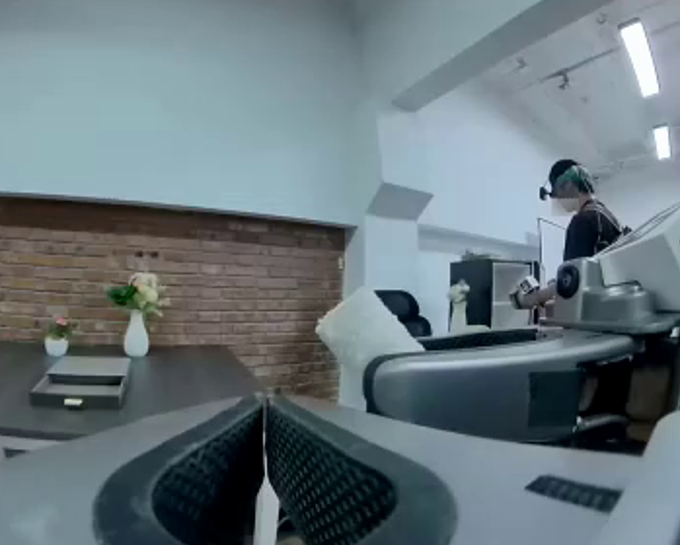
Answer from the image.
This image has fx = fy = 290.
> Which is farther out, the point at 377,156 or the box at pixel 84,384?
[A] the point at 377,156
[B] the box at pixel 84,384
[A]
> I'd like the distance from the camera to the point at 433,90.
[A] 1.46 m
[B] 0.71 m
[A]
> So how far away from us is the point at 382,127 in this picture?
[A] 3.30 m
[B] 1.52 m
[B]
> Is the point at 464,308 farther from the camera than the point at 285,61?
[A] Yes
[B] No
[A]
